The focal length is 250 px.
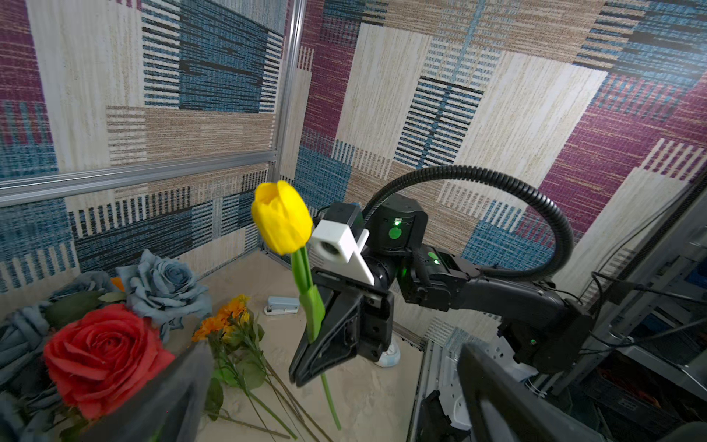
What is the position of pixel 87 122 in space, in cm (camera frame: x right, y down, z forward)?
(-45.7, -15.5, 44.2)

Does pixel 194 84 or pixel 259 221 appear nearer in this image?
pixel 259 221

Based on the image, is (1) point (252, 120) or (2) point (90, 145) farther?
(1) point (252, 120)

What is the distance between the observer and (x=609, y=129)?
0.517 m

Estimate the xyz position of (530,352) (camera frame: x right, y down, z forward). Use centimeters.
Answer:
(29.9, 20.5, 39.1)

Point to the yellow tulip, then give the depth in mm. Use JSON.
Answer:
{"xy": [282, 216], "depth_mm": 145}

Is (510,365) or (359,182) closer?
(510,365)

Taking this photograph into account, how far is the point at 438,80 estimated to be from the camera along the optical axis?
0.619 metres

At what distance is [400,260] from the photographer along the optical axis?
13.59 inches

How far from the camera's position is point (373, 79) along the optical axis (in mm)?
692

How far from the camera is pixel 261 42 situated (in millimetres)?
685

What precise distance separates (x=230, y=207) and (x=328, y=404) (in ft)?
2.032

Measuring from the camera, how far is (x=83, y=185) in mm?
447

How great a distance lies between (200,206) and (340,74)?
556 mm

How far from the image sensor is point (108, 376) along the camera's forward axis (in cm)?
19.7

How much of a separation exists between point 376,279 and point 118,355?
244 millimetres

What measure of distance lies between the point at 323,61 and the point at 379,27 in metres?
0.188

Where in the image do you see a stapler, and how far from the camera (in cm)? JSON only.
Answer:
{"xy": [282, 305], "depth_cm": 76.8}

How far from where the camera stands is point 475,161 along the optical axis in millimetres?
636
